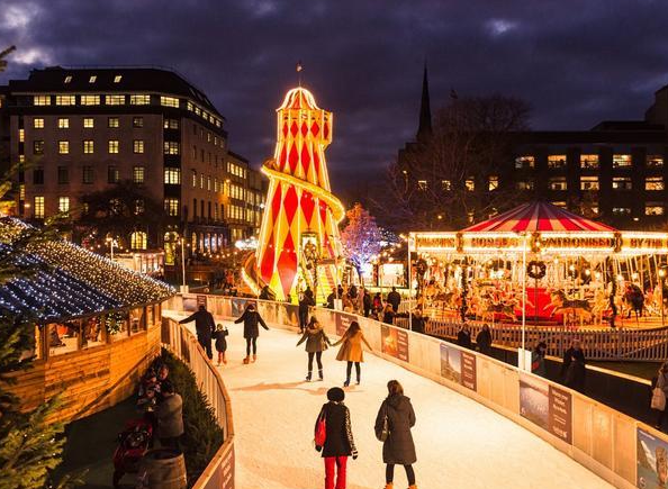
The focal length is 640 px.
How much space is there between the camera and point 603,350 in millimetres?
18798

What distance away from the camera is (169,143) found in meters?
61.7

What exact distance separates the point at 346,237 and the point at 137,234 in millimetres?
18710

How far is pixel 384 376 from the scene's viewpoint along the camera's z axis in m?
15.6

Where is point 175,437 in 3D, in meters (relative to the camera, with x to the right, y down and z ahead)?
(-2.28, 2.80, 9.27)

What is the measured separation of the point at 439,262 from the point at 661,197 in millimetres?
47427

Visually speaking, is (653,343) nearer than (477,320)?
Yes

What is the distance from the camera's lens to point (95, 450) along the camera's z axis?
10.4m

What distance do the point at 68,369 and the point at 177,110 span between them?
2108 inches

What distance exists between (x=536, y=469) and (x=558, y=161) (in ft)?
200

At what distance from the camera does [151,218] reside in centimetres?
5310

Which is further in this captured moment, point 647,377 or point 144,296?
point 647,377

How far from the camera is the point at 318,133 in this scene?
30.6 metres

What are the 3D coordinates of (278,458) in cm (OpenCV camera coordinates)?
(-84, 324, 968)

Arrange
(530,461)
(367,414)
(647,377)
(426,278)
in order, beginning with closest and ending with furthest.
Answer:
(530,461) < (367,414) < (647,377) < (426,278)

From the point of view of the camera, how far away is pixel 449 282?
105 feet

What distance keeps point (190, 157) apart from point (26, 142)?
15.1 metres

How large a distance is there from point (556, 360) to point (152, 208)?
43.9m

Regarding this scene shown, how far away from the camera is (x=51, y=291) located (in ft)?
37.6

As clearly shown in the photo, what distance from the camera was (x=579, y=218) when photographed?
22848 mm

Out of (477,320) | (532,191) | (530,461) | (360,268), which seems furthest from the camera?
(532,191)

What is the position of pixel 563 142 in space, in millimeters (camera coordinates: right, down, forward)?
(24016, -10683, 66836)

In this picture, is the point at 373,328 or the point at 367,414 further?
the point at 373,328
